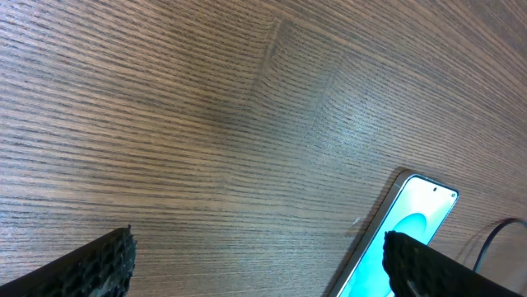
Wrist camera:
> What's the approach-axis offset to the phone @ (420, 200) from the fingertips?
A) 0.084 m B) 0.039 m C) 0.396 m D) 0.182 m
A) 0.084 m
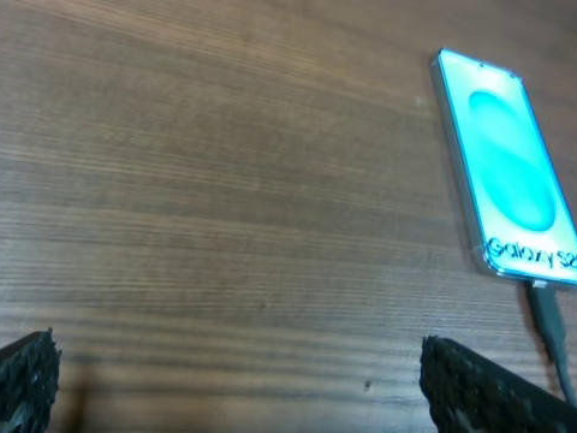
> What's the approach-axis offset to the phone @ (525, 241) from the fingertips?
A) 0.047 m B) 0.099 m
B) 0.099 m
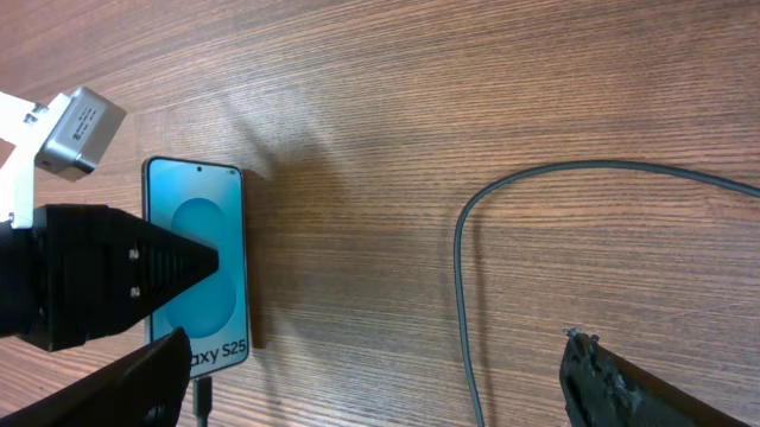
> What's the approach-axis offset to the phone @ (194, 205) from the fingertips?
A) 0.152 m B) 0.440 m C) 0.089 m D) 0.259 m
A) 0.152 m
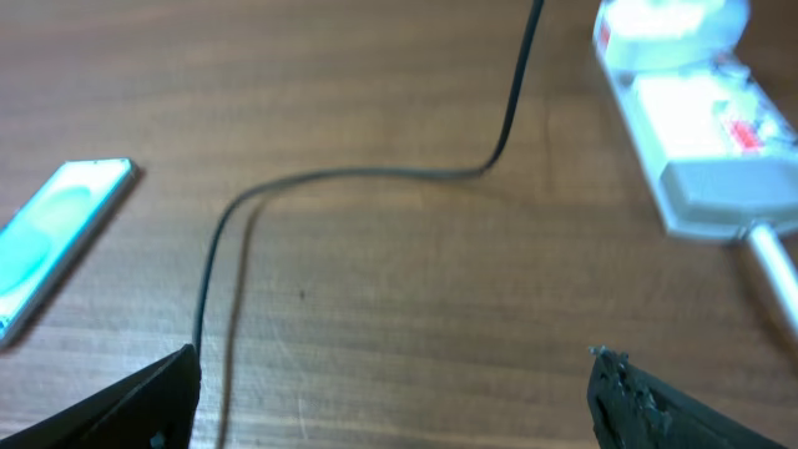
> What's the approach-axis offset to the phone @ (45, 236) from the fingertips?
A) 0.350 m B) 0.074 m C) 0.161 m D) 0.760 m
C) 0.161 m
